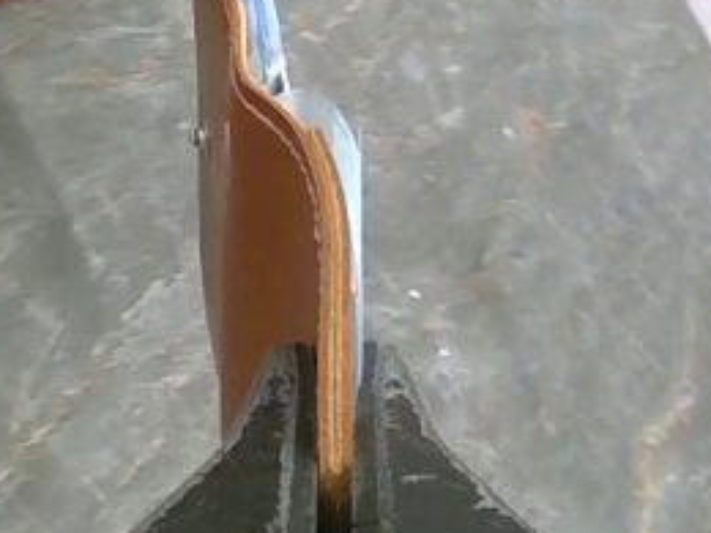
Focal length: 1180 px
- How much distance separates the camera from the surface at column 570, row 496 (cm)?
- The camera is 46.1 centimeters from the surface at column 570, row 496.
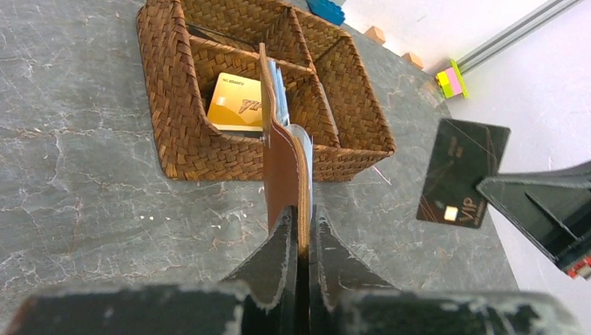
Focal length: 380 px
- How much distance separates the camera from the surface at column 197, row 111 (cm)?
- The camera is 28.4 centimeters from the surface at column 197, row 111.
